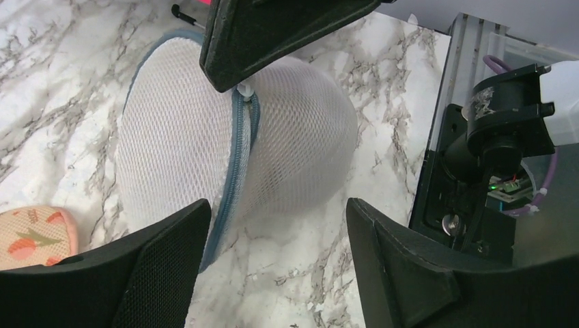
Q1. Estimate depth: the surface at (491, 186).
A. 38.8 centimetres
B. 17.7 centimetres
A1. A

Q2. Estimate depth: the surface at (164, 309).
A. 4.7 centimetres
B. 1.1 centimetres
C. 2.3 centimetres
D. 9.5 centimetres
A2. D

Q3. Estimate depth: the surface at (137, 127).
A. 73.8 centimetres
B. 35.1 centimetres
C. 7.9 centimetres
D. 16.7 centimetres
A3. D

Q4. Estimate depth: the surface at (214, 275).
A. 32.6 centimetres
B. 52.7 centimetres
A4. A

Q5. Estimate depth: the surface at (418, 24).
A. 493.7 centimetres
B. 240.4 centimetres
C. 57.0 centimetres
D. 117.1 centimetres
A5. C

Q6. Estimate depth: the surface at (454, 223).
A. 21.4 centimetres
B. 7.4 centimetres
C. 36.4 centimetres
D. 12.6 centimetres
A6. C

